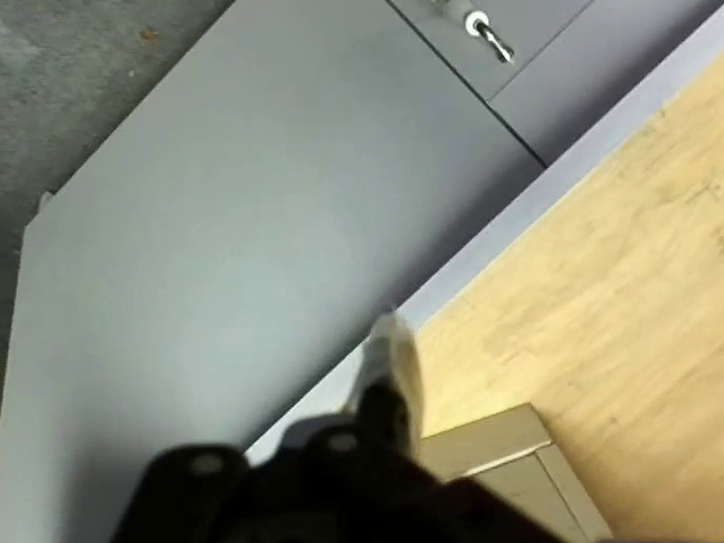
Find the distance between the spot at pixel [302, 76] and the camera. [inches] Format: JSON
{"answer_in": 30.9}

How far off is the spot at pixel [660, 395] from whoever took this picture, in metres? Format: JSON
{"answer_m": 0.552}

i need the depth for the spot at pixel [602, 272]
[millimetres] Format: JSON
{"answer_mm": 457}

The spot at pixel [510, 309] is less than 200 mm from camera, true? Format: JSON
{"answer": false}

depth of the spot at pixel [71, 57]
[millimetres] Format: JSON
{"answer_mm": 1193}

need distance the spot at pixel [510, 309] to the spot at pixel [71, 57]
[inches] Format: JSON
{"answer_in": 37.5}

